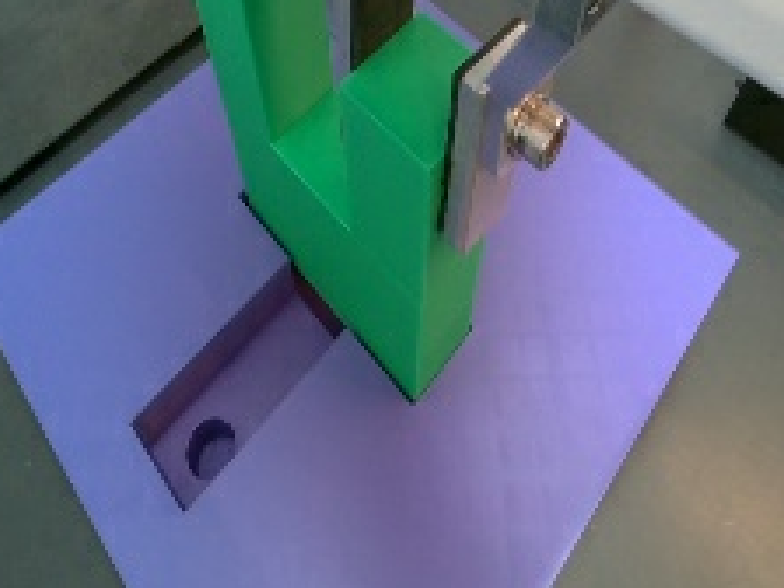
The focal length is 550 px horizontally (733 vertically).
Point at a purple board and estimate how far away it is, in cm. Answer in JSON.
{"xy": [365, 554], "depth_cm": 17.7}
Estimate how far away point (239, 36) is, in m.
0.167
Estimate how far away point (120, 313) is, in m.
0.213
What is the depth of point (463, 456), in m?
0.190
